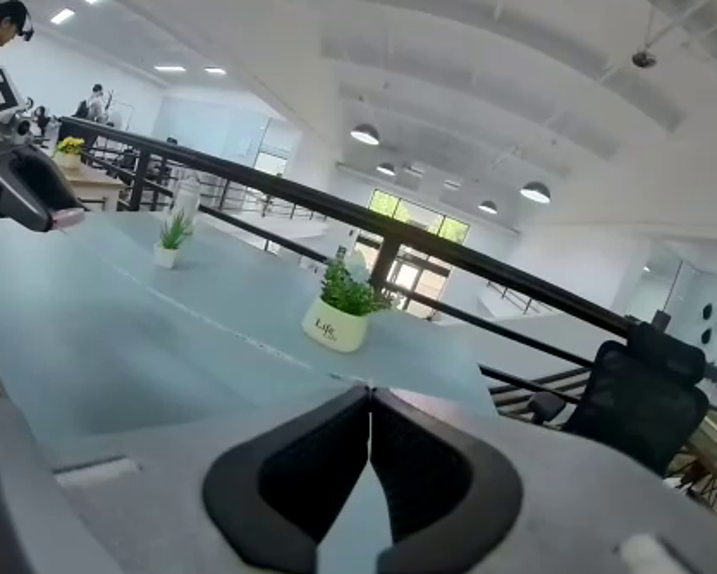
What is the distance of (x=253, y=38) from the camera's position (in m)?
2.63

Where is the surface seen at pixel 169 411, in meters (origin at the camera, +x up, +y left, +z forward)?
(-0.142, 0.210, 0.245)

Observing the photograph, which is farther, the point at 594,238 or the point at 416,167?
the point at 416,167

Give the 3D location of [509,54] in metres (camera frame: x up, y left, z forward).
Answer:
(3.012, -1.960, 2.306)

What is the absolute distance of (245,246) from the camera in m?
0.88

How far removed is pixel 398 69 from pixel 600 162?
3983 millimetres

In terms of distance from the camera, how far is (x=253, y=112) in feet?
15.52

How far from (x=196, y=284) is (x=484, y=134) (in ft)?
18.20

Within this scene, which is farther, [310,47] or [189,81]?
[189,81]

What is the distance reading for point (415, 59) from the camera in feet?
10.32

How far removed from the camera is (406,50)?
9.942 feet

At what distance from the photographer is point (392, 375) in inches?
18.96

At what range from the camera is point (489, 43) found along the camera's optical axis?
2.31 metres

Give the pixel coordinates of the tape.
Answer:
(224,329)

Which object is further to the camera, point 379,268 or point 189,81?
point 189,81

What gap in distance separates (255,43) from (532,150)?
510.4cm

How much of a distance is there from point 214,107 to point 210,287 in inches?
257.98

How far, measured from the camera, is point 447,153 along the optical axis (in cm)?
519.4
